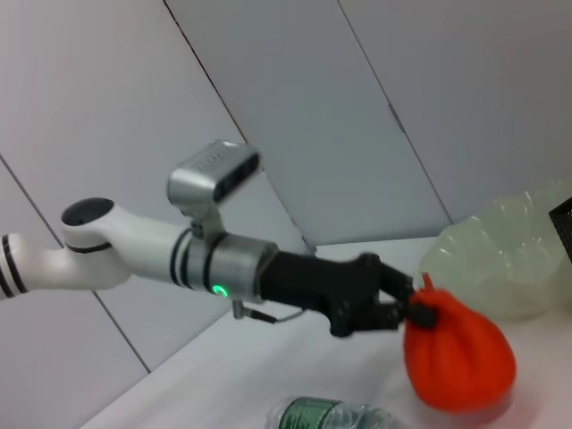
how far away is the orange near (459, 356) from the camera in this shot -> From the viewpoint of this photo, the orange near (459, 356) is 15.5 in away.
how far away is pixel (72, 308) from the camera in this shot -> From the viewpoint of this photo, pixel (72, 308) is 35.1 in away.
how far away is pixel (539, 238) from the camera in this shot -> From the viewpoint of this photo, pixel (539, 238) is 24.2 in away.
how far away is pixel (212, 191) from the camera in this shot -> From the viewpoint of this photo, pixel (212, 191) is 16.9 in away.
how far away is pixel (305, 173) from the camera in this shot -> From the viewpoint of this photo, pixel (305, 173) is 39.6 in away.
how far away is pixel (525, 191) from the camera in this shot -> From the viewpoint of this photo, pixel (525, 191) is 26.6 in away.
